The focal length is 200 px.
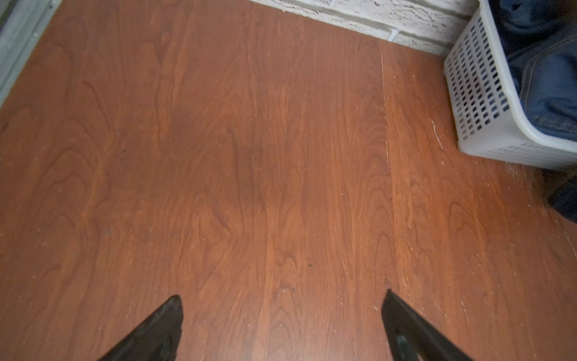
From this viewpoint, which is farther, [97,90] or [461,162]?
[461,162]

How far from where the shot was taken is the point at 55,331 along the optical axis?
0.648 ft

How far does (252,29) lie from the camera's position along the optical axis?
34.7 centimetres

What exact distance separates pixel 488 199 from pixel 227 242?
17.08 inches

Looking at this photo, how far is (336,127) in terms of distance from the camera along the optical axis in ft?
1.065

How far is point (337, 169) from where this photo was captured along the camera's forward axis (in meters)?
0.304

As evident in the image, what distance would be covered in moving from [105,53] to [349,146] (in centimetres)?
37.6

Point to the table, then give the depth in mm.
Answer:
[281, 156], 292 mm

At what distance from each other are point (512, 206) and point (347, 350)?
0.374m

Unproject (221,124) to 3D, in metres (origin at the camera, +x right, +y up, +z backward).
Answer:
(-0.088, 0.084, -0.288)

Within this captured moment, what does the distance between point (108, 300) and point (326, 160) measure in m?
0.304

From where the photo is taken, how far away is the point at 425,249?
0.296 metres

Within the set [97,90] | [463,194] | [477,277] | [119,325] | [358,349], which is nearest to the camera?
[119,325]

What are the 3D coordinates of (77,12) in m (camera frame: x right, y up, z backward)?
(-0.300, 0.240, -0.295)

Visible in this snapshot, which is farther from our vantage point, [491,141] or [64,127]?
[491,141]

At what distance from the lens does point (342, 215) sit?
0.286 m

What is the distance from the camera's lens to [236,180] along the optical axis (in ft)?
0.888

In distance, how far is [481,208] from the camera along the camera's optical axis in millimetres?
337
